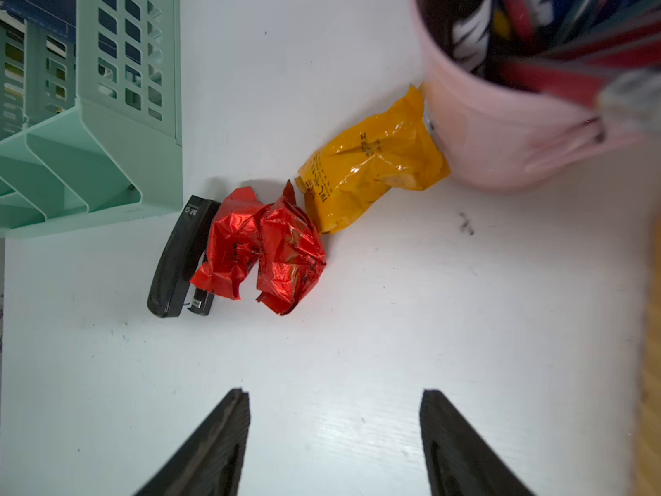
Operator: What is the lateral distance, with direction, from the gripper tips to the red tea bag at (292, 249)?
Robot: Around 27 mm left.
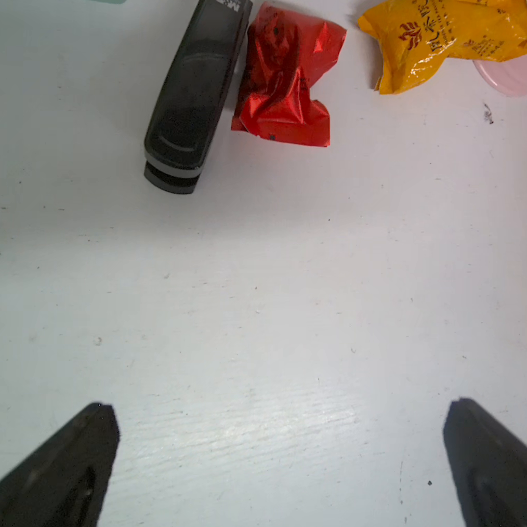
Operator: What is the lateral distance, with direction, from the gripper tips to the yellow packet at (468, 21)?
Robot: Around 113 mm right.
